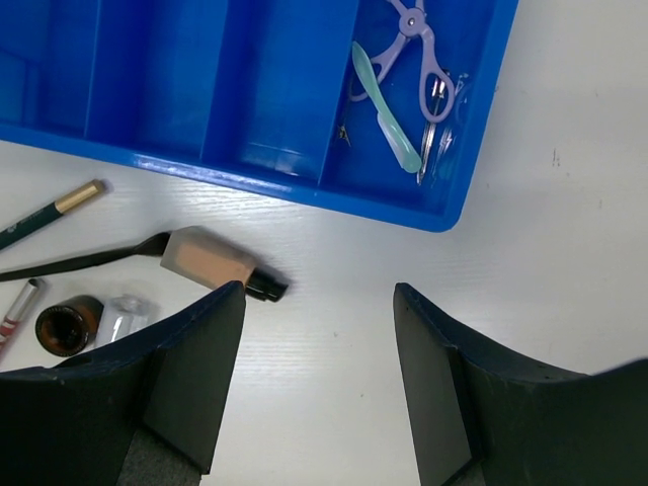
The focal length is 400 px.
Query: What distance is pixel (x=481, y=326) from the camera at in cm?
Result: 34.2 cm.
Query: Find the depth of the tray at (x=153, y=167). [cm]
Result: 24.8 cm.
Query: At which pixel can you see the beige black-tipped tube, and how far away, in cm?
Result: (x=208, y=259), 31.3 cm
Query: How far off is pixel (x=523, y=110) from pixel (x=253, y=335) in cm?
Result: 29.3 cm.
